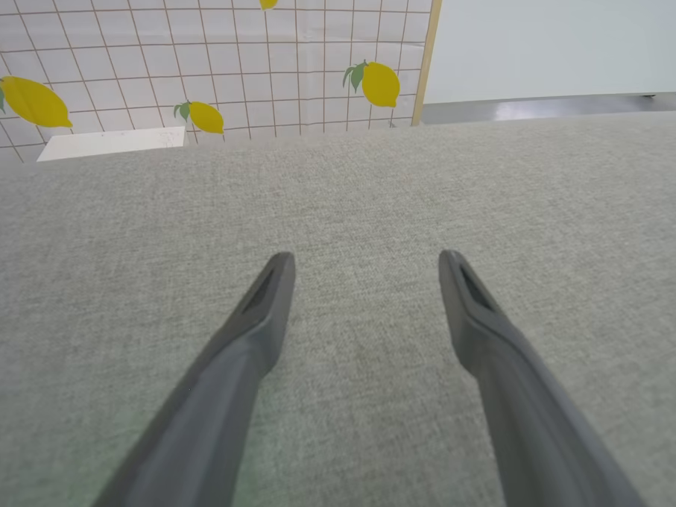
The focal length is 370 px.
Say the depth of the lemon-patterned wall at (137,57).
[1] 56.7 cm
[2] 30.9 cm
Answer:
1
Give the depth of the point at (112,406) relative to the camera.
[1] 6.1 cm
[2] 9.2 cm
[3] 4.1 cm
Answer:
2
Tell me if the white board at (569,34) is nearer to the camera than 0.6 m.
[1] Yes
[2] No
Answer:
2
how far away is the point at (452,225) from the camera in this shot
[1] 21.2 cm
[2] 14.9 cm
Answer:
2
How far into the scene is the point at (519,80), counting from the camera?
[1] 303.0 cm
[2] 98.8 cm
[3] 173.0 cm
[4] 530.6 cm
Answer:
2
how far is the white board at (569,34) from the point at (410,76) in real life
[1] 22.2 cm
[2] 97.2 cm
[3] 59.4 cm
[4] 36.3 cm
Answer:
3
